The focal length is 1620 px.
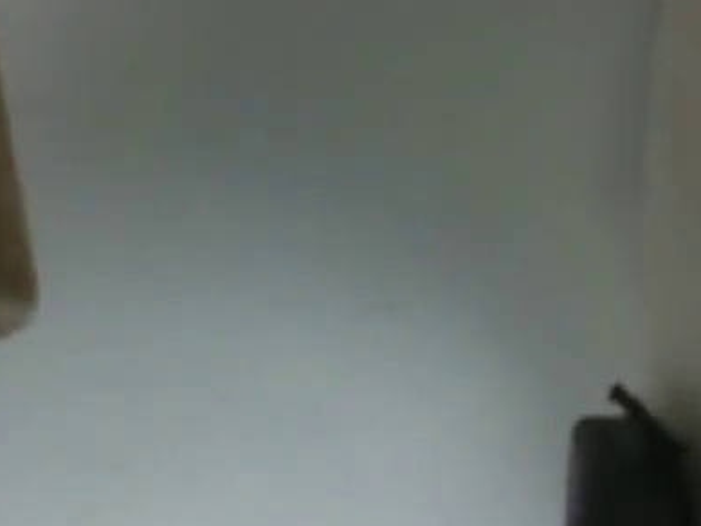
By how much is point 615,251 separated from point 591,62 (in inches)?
0.75

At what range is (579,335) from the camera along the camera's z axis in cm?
16.2

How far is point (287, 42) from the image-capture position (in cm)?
15.5

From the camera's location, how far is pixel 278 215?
0.16 metres

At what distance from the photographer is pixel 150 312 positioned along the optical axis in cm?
16.4

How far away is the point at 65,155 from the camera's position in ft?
0.52

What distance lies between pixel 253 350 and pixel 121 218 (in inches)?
0.74

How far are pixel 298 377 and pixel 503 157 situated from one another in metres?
0.03

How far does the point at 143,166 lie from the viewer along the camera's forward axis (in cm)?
15.9

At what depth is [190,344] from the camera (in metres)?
0.17

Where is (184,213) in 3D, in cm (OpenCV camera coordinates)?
(-1.6, -0.5, 16.1)

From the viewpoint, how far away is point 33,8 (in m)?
0.15

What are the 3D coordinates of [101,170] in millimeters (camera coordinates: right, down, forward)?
(-24, -9, 160)

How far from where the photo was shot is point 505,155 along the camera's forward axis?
0.516 ft

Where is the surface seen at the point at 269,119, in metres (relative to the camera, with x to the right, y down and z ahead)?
(-0.008, -0.014, 0.157)

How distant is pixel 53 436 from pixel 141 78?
0.128 feet
